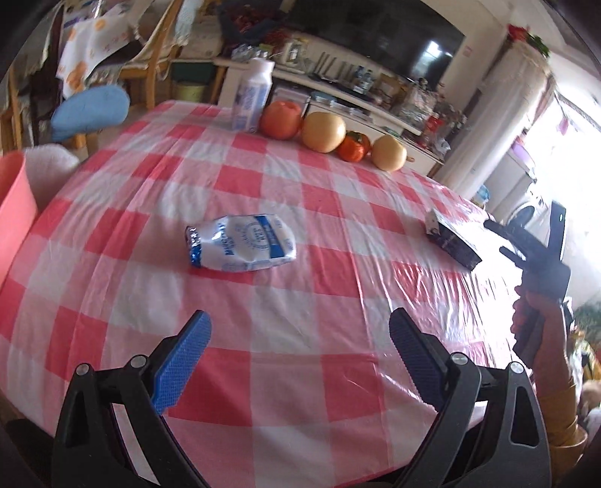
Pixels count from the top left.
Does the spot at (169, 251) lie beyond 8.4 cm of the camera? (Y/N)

Y.

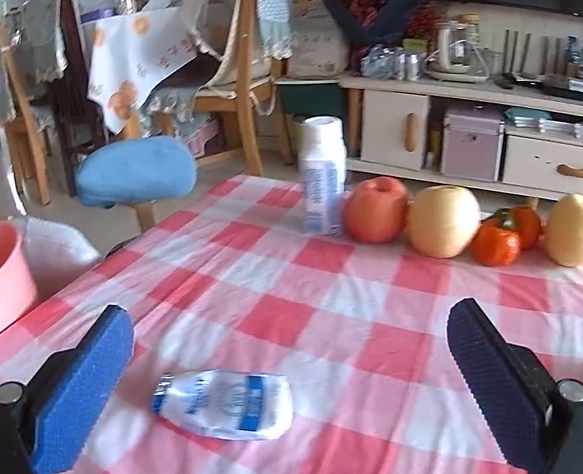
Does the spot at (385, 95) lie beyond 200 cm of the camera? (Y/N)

N.

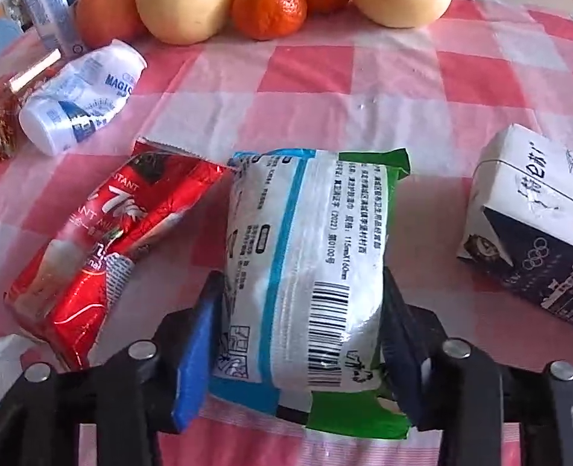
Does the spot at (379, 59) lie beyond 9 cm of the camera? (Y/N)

Y.

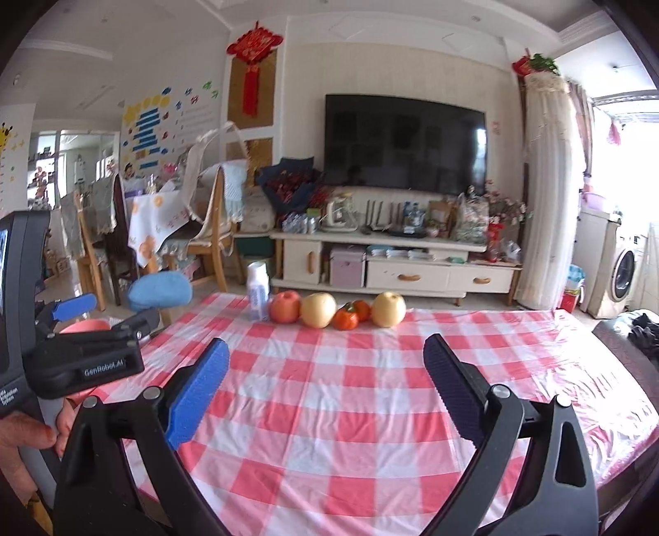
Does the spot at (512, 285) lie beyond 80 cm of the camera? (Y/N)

Y.

